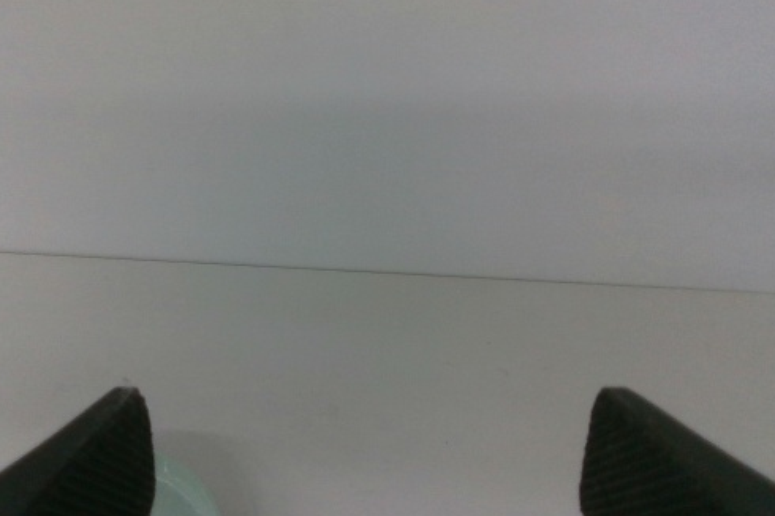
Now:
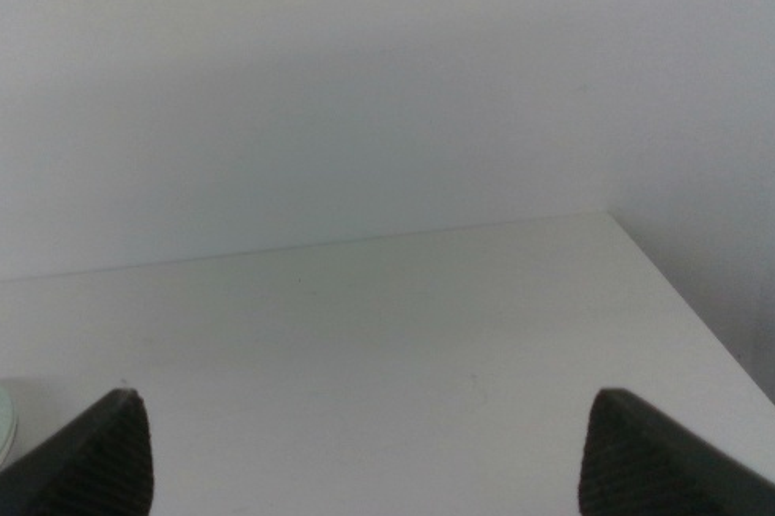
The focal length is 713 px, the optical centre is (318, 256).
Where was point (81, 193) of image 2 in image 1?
[263, 204]
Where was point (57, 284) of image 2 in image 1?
[233, 278]
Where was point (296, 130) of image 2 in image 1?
[513, 176]
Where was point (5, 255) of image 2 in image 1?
[182, 242]
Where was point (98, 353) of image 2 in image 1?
[288, 413]
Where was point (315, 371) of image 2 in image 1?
[513, 506]
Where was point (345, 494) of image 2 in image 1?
out of view
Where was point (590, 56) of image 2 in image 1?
out of view
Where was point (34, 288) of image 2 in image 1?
[210, 281]
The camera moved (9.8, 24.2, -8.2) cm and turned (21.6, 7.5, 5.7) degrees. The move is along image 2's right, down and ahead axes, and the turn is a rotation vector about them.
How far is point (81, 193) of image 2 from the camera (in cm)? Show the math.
Match in image 1: (263, 204)
Lens distortion: small
With the camera's turn undone = (263, 204) rotated by (-21.6, -7.5, -5.7) degrees = (171, 493)
Disparity in y = 493 - 193 = 300 px
Pixels from centre = 493 - 256 = 237 px
Depth = (focal length * move down - pixels from centre * move ahead) / disparity = (713 * 24.2 - 237 * (-8.2)) / 300 = (17254.6 - (-1943.4)) / 300 = 19198 / 300 = 64.0 cm
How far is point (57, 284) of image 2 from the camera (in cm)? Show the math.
Match in image 1: (233, 278)
Lens distortion: small
With the camera's turn undone = (233, 278) rotated by (-21.6, -7.5, -5.7) degrees = (140, 583)
Disparity in y = 583 - 284 = 299 px
Pixels from centre = 583 - 256 = 327 px
Depth = (focal length * move down - pixels from centre * move ahead) / disparity = (713 * 24.2 - 327 * (-8.2)) / 299 = (17254.6 - (-2681.4)) / 299 = 19936 / 299 = 66.7 cm
